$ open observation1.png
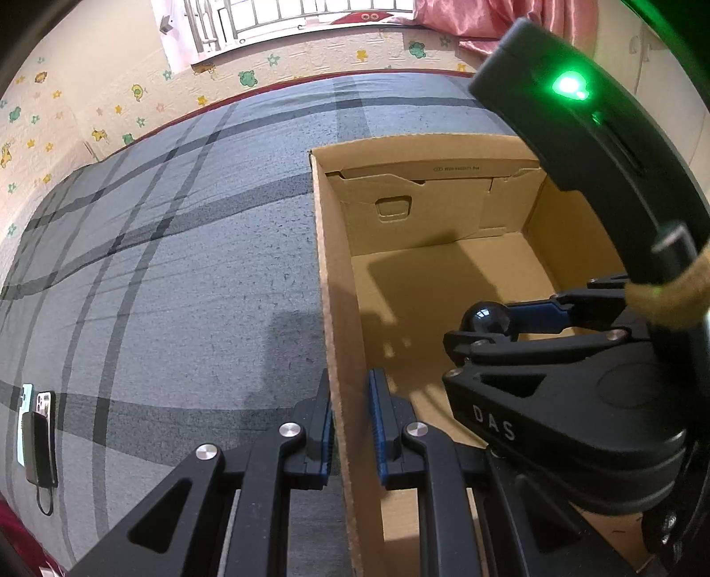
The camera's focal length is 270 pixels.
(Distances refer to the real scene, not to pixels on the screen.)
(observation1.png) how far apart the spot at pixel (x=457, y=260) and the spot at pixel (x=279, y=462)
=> Around 22.8 centimeters, point to point.
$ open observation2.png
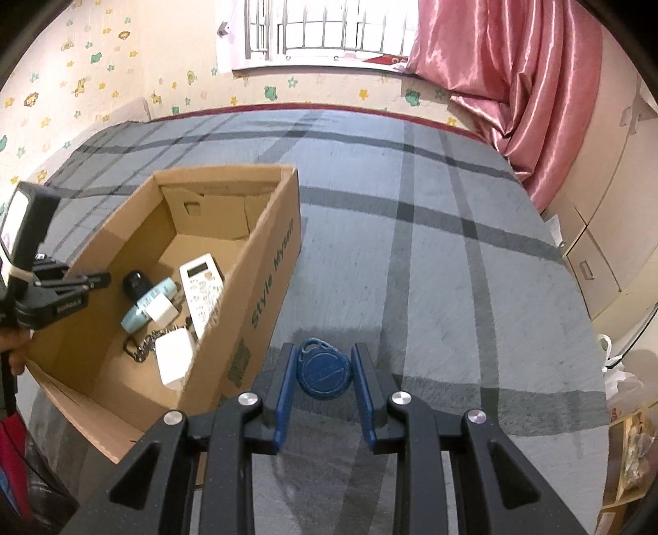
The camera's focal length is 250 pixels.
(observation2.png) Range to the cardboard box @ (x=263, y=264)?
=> Looks like 19.7 centimeters.
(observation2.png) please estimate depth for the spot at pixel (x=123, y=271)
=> The depth is 24.7 centimeters.
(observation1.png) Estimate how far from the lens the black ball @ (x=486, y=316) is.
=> That's 14.8 centimeters.
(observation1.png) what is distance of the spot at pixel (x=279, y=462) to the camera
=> That's 6.4 centimeters.
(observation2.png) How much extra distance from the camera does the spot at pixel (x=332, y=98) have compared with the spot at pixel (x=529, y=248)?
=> It's 63.7 centimeters farther away.
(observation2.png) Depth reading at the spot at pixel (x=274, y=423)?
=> Looks like 6.8 centimeters.
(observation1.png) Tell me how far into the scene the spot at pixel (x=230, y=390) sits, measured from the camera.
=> Looks like 20.1 centimeters.
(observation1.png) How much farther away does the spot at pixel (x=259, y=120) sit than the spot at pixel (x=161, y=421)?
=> 28.5 centimeters.
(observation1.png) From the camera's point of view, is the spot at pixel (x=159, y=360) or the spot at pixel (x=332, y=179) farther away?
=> The spot at pixel (x=159, y=360) is more distant.
